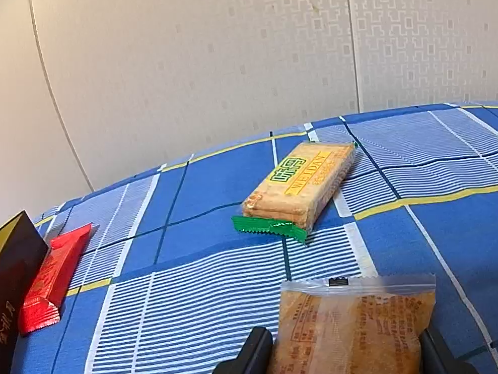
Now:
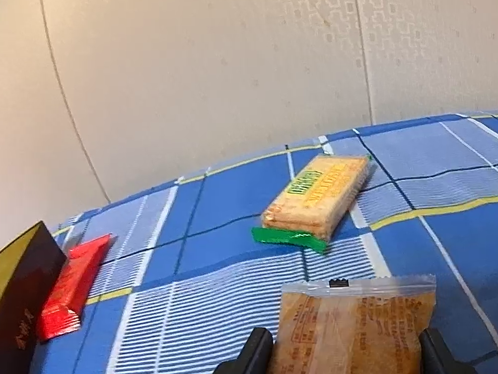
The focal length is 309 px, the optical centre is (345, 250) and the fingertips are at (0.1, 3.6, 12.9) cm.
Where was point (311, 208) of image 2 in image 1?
[294, 195]
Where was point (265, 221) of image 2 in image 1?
[246, 209]
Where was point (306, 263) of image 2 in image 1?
[288, 253]
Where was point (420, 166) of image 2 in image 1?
[408, 154]
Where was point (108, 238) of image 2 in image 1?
[89, 228]
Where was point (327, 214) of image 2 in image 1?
[309, 203]
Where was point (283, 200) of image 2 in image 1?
[265, 187]
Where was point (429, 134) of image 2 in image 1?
[418, 123]
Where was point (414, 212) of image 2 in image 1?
[400, 202]
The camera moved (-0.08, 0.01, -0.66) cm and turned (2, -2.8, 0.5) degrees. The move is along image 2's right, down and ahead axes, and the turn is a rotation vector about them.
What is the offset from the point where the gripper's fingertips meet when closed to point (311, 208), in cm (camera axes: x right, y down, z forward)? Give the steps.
Same point in image 1: (294, 195)
Lens distortion: small
Corrected for the turn = (294, 195) rotated by (-2, 2.8, -0.5) degrees = (309, 207)
Shift in x = 309 - 311 = -2 px, too small to triangulate
Depth ~ 19.8 cm
Right of the camera = (x - centre x) * depth / focal length = (311 - 345) * 19.8 / 309 = -2.2 cm
Down from the camera = (y - centre y) * depth / focal length = (208 - 250) * 19.8 / 309 = -2.7 cm
From the fingertips = (right, down, depth) - fingertips = (-2.2, -2.7, 19.8) - (0.1, 3.6, 12.9) = (-2.3, -6.3, 6.9) cm
Is that point where the fingertips would close? no
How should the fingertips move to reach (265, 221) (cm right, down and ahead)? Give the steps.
Same point in image 1: (246, 209)
Lens distortion: small
Corrected for the turn = (246, 209) rotated by (-2, 2.8, -0.5) degrees = (262, 221)
Shift in x = 262 - 265 = -3 px, too small to triangulate
Depth ~ 20.0 cm
Right of the camera ~ -5.3 cm
Down from the camera ~ -2.0 cm
From the fingertips = (right, down, depth) - fingertips = (-5.3, -2.0, 20.0) - (0.1, 3.6, 12.9) = (-5.4, -5.6, 7.1) cm
Is that point where the fingertips would close? no
